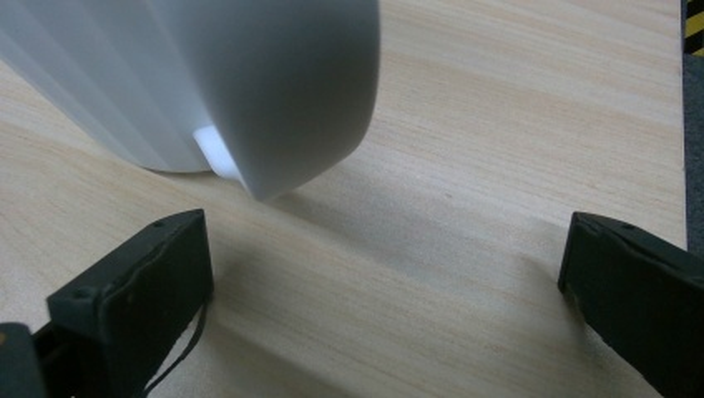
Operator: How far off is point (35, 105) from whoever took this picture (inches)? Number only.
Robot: 5.0
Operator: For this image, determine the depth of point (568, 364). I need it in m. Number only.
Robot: 0.089
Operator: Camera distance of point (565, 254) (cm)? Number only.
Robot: 8.4
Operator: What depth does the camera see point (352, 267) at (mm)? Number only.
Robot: 101
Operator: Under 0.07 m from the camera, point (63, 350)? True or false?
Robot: true
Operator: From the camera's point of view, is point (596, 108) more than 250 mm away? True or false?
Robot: false
